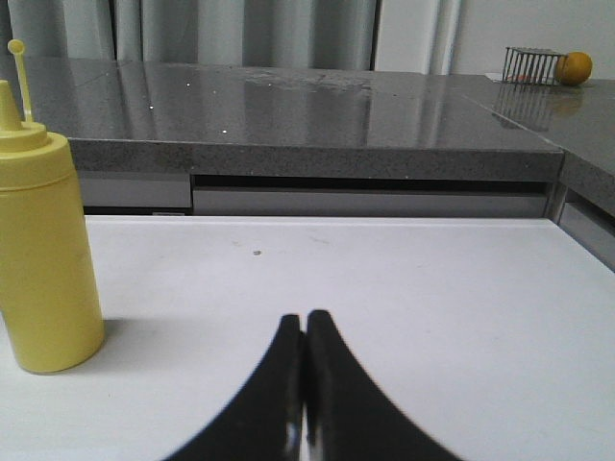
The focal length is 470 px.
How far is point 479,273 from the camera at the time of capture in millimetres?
493

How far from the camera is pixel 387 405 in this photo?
75 millimetres

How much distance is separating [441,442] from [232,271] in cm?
25.3

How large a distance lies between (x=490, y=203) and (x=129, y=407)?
0.486m

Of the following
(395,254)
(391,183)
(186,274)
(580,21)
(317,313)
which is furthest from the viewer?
(580,21)

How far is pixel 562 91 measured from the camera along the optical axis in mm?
966

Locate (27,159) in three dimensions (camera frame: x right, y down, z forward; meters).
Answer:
(-0.162, -0.035, 0.280)

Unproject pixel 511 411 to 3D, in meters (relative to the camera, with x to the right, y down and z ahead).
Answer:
(0.142, 0.132, 0.328)

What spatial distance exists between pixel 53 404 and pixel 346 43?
993 millimetres

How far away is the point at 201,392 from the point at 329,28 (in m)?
0.961

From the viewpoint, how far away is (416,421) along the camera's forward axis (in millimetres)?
318

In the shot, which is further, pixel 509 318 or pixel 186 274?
pixel 186 274

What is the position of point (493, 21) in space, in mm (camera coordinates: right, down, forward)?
(431, -452, 1090)

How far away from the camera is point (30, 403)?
0.317 metres

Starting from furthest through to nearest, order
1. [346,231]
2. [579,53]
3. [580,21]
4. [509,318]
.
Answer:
[580,21], [579,53], [346,231], [509,318]

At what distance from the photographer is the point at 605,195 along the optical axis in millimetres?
504

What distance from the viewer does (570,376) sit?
0.362 m

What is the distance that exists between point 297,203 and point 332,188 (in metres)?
0.048

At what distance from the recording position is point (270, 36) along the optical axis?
113.0 cm

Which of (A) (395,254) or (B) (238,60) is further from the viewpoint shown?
(B) (238,60)

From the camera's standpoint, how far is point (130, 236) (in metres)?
0.534

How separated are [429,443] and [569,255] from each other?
1.790 feet

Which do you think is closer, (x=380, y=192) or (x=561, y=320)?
(x=561, y=320)
